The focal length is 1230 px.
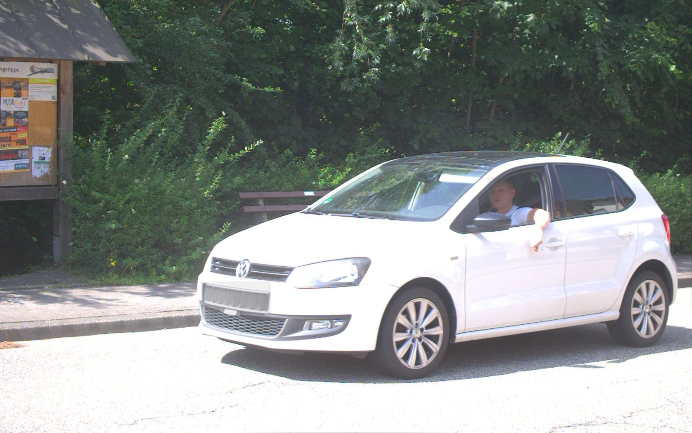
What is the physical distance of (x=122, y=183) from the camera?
11566mm

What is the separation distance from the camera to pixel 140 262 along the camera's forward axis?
1159cm

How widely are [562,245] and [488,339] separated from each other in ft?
3.00

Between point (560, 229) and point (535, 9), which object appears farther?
point (535, 9)

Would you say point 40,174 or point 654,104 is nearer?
point 40,174

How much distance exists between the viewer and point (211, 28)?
15.7m

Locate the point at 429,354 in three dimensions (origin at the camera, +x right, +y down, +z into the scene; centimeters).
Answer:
(55, 91, 795)

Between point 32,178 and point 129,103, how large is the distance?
16.2 ft

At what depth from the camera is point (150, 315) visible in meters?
9.77

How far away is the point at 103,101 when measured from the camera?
53.1ft

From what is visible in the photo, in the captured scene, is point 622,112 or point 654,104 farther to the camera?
point 654,104

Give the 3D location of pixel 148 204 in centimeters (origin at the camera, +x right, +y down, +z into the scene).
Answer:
(-183, -7, 1158)

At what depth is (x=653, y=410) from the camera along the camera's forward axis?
722 cm

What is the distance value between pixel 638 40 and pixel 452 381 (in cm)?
1051

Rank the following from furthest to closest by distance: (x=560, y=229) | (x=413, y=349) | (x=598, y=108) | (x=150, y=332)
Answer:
(x=598, y=108) > (x=150, y=332) > (x=560, y=229) > (x=413, y=349)

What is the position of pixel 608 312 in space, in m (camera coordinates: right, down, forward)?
(1.90, 0.72, 8.86)

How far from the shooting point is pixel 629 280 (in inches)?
355

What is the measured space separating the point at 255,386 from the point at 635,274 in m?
3.17

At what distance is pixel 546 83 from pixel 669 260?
32.1ft

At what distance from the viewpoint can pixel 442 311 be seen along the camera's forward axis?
772cm

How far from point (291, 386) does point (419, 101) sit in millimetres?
11340

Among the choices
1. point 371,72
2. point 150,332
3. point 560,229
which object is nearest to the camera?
point 560,229

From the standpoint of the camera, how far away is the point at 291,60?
17.8m
